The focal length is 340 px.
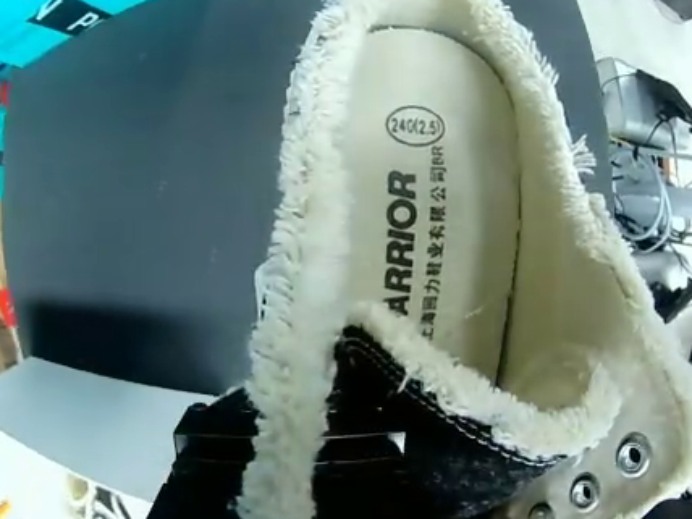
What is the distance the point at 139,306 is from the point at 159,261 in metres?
0.051

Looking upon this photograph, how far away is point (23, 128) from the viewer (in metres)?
0.237

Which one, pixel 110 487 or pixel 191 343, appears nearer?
pixel 110 487

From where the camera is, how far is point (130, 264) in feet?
0.875

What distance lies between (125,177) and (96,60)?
0.139m

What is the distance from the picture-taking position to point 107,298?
0.891ft

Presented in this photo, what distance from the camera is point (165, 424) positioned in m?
0.231

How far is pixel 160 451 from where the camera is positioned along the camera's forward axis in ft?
0.643

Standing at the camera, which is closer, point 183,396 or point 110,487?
point 110,487

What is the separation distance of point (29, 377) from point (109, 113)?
30.2 cm

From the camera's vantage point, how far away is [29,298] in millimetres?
270

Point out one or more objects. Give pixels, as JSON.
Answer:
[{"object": "insole", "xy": [448, 210]}, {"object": "shoe", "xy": [311, 340]}]

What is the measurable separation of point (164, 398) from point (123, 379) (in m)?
0.062

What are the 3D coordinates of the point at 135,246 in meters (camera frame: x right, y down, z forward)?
(-0.187, -0.011, 0.264)

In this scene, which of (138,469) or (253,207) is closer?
(138,469)

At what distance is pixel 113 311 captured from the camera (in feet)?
0.898

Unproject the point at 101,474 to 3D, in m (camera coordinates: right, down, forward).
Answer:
(-0.157, 0.150, 0.152)

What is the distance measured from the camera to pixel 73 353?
28.1cm
